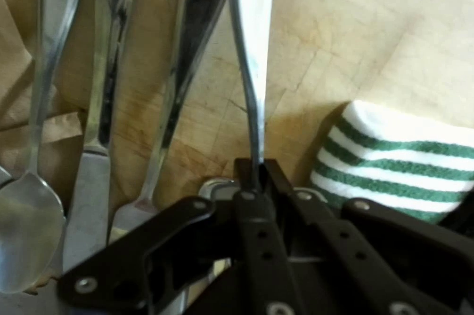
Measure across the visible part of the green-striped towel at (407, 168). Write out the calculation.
Physical size ≈ 8.2 cm
Opposite edges: (323, 147), (473, 185)
Size in pixels = √((473 - 323)² + (185 - 147)²) = 155 px
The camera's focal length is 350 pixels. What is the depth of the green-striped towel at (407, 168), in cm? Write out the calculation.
Depth = focal length × physical size / size in pixels = 350 × 8.2 / 155 = 18.5 cm
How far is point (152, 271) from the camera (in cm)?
9.7
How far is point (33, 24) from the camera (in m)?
0.151
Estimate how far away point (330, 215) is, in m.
0.114
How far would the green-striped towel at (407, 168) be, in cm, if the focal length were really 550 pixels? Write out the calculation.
Depth = focal length × physical size / size in pixels = 550 × 8.2 / 155 = 29.1 cm
